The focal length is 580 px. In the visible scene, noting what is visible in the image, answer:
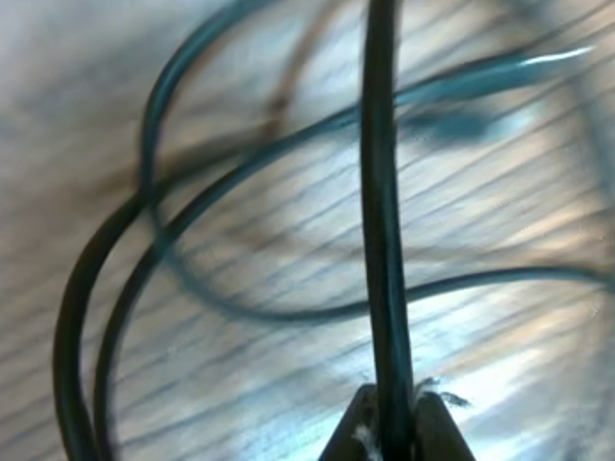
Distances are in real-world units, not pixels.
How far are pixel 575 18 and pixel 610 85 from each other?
0.025 meters

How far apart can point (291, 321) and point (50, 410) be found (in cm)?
6.7

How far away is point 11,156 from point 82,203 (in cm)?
1.9

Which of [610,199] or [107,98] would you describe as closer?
[107,98]

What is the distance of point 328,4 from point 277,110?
32 millimetres

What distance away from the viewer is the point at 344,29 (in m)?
0.156

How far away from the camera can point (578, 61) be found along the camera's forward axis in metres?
0.166

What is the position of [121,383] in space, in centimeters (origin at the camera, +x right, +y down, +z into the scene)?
(-5.0, 4.2, 17.0)

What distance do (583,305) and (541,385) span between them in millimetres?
31

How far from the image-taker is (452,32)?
15.9cm

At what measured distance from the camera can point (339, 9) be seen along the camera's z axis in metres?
0.155

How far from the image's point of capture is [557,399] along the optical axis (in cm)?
19.1

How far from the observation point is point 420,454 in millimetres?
69

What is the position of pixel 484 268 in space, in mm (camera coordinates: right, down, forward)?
(56, 12, 176)

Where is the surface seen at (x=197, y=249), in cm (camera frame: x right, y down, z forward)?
(-2.9, 0.5, 16.4)

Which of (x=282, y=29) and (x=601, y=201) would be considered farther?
(x=601, y=201)

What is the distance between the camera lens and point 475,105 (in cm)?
16.5

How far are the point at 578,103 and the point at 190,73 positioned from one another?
11.5cm

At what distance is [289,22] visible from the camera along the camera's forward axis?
15.4 centimetres

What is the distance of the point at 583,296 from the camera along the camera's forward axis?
183mm
